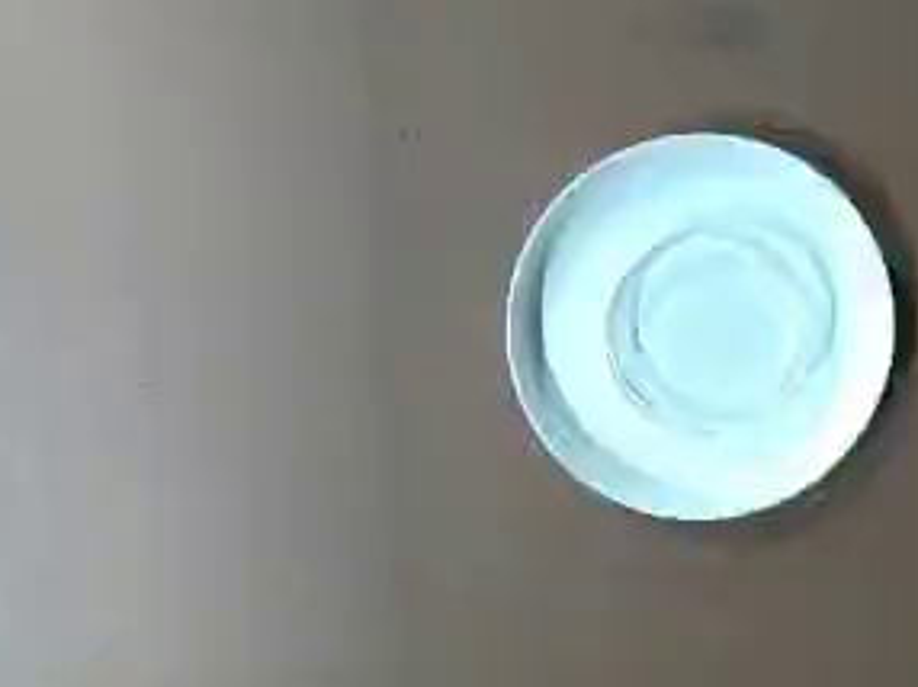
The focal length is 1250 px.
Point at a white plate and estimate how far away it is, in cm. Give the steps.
Pixel: (704, 287)
Edges: (508, 325), (893, 325)
Span in pixels = 893 - 508 = 385 px
Actual span ~ 18.4 cm
Depth = focal length * actual span / span in pixels = 1250 * 18.4 / 385 = 59.7 cm
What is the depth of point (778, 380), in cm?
60.8
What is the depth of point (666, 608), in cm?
62.3
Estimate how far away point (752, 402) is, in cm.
60.9
